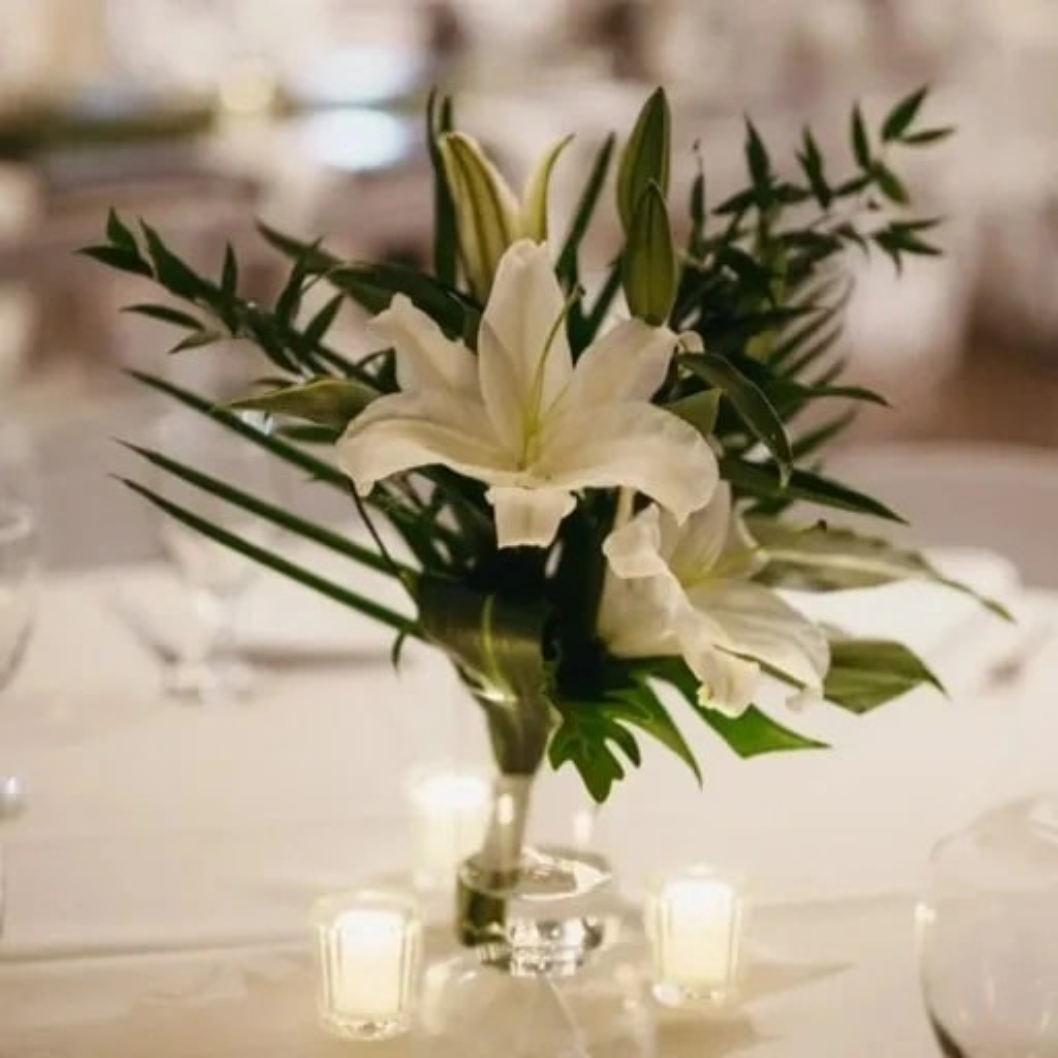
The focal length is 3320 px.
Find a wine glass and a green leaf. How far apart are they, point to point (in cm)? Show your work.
Wine glass: pixel (209, 556), depth: about 216.5 cm
Green leaf: pixel (277, 563), depth: about 160.8 cm
Gap across the image: about 8.6 cm
Depth gap = 216.5 - 160.8 = 55.7 cm
Straight-line distance = sqrt(gap across the image^2 + depth gap^2) = sqrt(8.6^2 + 55.7^2) = 56.4 cm
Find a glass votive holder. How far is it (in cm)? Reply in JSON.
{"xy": [368, 963], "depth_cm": 162.4}
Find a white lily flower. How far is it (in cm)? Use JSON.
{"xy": [532, 410], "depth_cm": 150.3}
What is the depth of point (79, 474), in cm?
269.7
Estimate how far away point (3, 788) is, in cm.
192.5
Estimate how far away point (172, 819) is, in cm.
192.6
